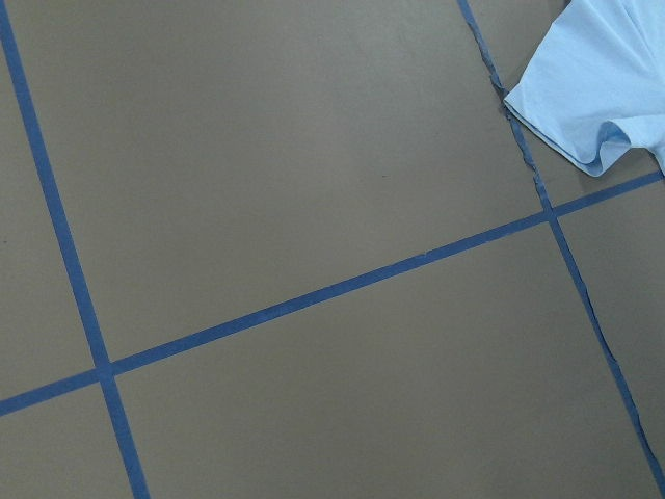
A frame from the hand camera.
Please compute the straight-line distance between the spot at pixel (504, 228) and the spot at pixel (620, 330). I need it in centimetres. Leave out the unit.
14.4
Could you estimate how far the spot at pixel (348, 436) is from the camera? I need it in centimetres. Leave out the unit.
37.6
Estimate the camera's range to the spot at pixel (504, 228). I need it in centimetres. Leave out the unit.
43.8
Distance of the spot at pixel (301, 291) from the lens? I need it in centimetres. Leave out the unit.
38.9
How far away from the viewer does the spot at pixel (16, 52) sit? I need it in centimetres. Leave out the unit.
37.7
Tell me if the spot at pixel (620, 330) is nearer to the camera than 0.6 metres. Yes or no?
Yes.
